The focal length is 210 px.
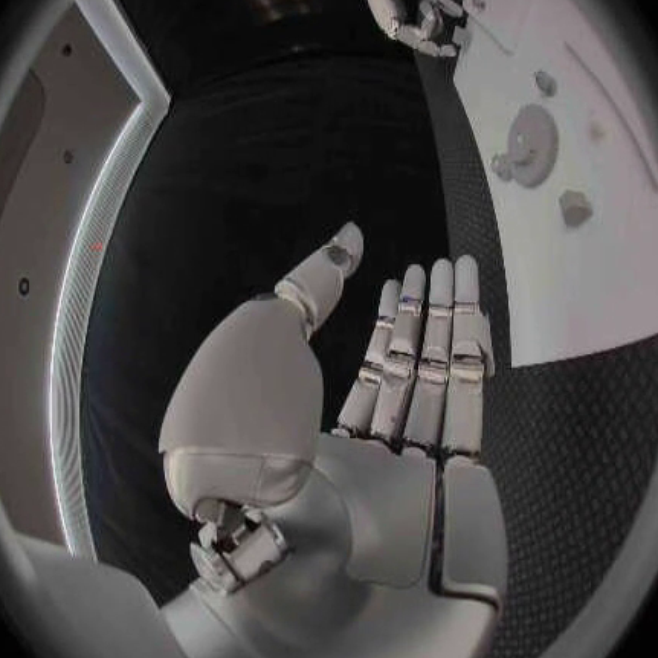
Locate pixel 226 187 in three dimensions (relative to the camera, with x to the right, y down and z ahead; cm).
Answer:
(-44.6, -49.3, 75.5)

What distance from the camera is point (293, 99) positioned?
803 mm

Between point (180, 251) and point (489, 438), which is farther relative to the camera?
point (180, 251)

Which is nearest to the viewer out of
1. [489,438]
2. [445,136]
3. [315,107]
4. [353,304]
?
[489,438]

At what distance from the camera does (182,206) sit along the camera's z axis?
2.549 ft

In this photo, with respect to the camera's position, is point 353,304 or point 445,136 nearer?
point 445,136

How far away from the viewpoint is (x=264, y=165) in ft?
2.439

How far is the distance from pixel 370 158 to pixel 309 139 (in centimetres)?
28.1

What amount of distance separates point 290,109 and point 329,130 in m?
0.283

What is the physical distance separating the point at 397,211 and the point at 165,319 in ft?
2.999

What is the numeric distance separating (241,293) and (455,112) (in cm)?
67.9

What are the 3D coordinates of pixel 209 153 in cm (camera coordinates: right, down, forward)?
(-62.3, -73.0, 82.2)

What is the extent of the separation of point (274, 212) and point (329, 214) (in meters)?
0.205

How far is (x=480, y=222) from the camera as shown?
210 mm

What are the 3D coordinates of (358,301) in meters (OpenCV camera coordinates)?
(0.080, -0.061, 0.571)

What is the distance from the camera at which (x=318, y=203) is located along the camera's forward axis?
2.154 ft

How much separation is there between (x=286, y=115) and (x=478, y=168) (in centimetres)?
97.7

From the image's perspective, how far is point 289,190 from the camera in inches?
27.28

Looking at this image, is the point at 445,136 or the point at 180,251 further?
the point at 180,251

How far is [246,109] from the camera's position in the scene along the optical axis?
85.3 cm

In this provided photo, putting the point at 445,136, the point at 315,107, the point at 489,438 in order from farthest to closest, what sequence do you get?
the point at 315,107 > the point at 445,136 > the point at 489,438

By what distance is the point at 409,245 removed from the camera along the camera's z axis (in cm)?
56.6

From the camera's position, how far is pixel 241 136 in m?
0.810
